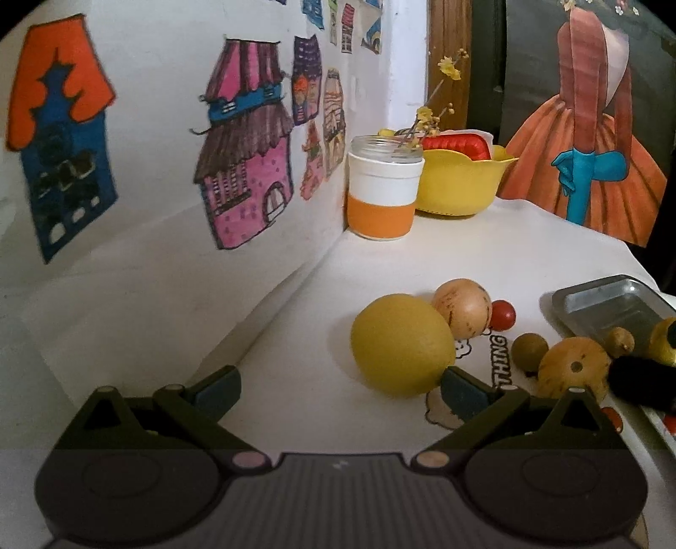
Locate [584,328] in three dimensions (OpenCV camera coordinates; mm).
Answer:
(225, 33, 223)

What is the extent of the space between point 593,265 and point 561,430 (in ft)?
1.316

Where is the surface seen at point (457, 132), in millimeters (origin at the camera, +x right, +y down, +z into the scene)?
(158, -216, 360)

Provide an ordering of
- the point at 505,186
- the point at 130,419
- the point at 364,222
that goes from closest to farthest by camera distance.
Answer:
the point at 130,419, the point at 364,222, the point at 505,186

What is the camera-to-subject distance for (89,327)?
84 mm

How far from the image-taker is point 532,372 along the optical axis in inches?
7.37

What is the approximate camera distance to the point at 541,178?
65.6 cm

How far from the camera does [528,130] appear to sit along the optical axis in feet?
1.966

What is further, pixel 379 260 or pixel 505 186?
pixel 505 186

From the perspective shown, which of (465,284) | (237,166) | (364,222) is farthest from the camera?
(364,222)

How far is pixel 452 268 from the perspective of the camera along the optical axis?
306 millimetres

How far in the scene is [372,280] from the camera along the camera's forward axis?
0.281m

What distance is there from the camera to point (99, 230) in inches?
3.35

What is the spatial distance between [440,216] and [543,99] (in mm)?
527

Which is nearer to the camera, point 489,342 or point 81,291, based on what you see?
point 81,291

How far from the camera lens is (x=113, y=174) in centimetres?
8.4

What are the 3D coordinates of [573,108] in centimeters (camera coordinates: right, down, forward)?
(58.8, -46.5, 51.6)

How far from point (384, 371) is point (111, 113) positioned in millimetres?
167

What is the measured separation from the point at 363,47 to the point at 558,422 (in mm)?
410

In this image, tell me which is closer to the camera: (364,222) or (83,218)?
(83,218)

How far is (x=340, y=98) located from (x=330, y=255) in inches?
6.23

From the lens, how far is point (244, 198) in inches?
6.20

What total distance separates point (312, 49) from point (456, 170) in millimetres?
234
